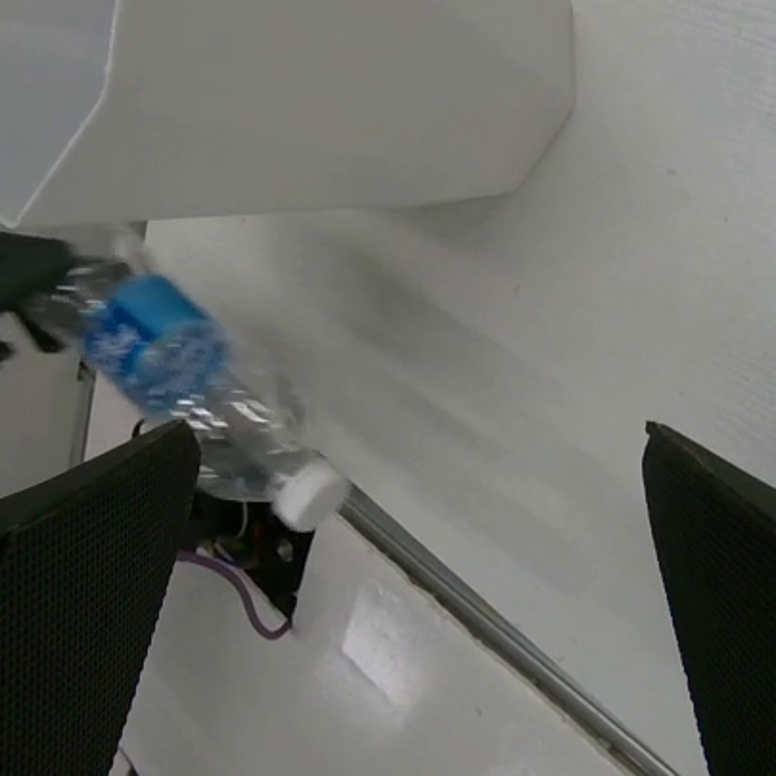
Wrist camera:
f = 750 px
> Placing a thin print of this photo face up on a lightbox and looking down, which side would the bottle seen at 146,334 appear on: right or left?
left
> If the camera photo were rotated 180 degrees, which side of the white cap seen at 317,491 would the bottle seen at 146,334 appear on: right or left?
right
